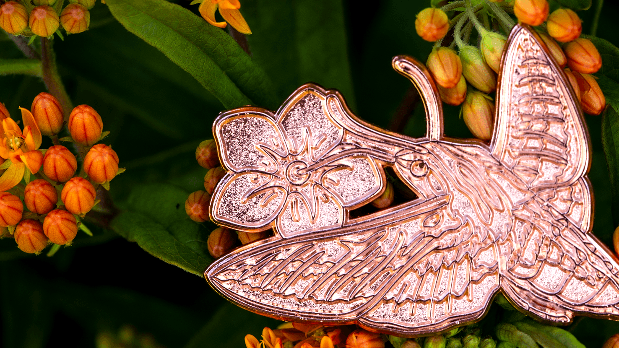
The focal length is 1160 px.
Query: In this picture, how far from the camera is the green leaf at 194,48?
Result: 14.1 cm.
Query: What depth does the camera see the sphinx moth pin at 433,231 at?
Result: 13.8 cm.
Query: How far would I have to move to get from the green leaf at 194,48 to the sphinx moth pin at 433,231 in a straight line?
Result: 3.6 cm.
